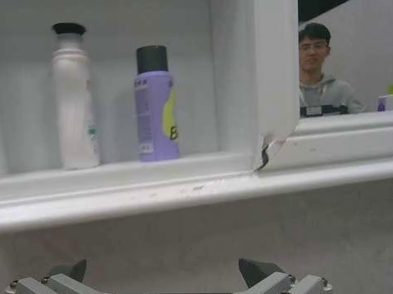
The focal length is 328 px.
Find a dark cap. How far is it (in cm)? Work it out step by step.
Pixel: (152, 59)
Edges: (136, 60), (166, 58)
Apparent span = sqrt((166 - 136)^2 + (60 - 58)^2) = 30 px
Actual span ≈ 3.1 cm
Depth = focal length * actual span / apparent span = 328 * 3.1 / 30 = 33.9 cm
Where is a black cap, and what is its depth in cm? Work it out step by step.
Pixel: (69, 28)
Edges: (52, 27), (85, 29)
Apparent span = sqrt((85 - 52)^2 + (29 - 27)^2) = 33 px
Actual span ≈ 3.1 cm
Depth = focal length * actual span / apparent span = 328 * 3.1 / 33 = 30.8 cm
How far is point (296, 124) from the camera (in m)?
0.326
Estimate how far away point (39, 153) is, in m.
0.375
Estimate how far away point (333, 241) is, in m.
0.490
